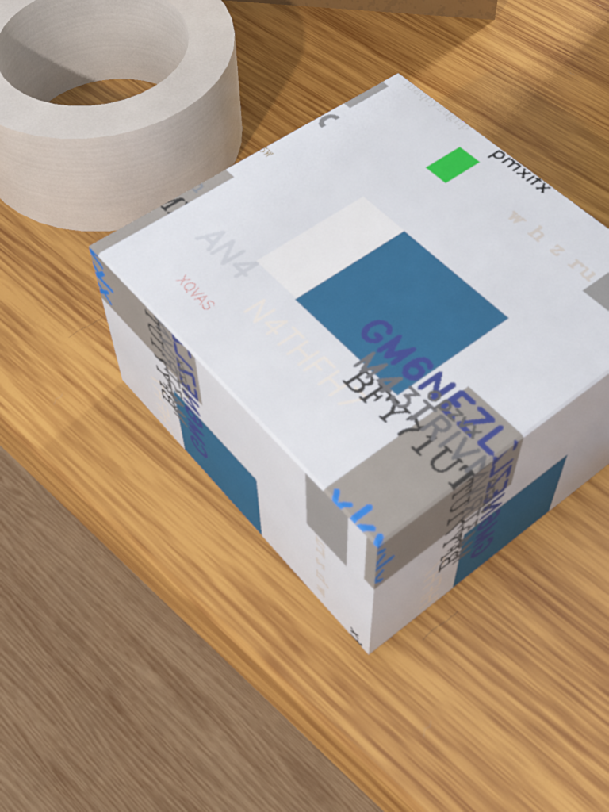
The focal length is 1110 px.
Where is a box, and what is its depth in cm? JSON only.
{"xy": [373, 347], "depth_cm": 31.7}
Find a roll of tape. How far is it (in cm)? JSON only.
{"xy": [119, 139], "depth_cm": 40.7}
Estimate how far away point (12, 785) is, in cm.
123.7
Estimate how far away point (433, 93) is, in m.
0.488
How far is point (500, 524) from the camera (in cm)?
33.9
